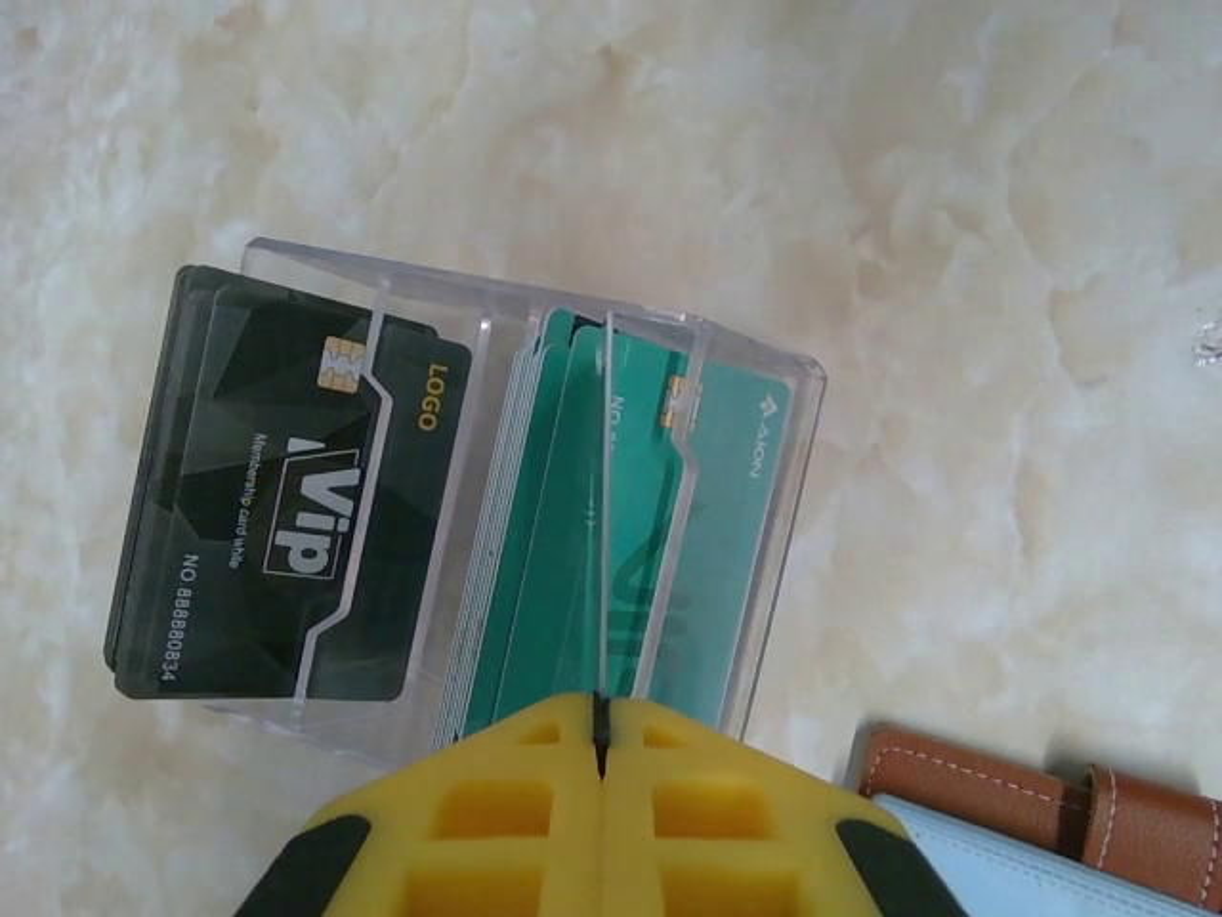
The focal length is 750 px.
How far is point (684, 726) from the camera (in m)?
0.08
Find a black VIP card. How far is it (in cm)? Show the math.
Position in the image: (294, 459)
Edge pixels: (247, 696), (327, 301)
Apparent span = √((327 − 247)² + (696 − 301)²) = 403 px
Actual span ≈ 8.7 cm
Depth = focal length × actual span ÷ apparent span = 750 × 8.7 ÷ 403 = 16.2 cm
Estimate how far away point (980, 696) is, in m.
0.16
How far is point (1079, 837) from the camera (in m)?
0.15
